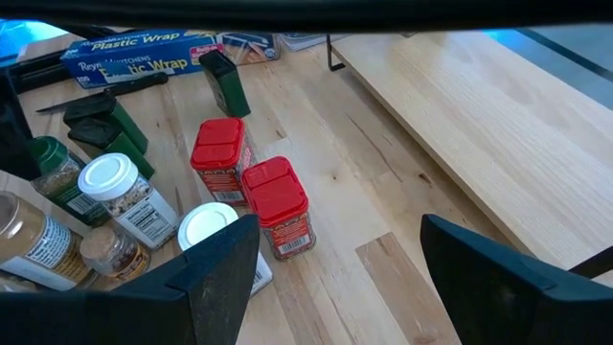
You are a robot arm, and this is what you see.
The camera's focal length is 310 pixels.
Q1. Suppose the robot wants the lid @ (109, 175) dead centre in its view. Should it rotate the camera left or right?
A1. left

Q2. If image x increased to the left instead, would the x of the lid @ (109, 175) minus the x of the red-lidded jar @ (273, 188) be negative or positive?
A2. positive

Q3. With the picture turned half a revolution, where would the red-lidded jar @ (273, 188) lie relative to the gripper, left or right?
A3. right

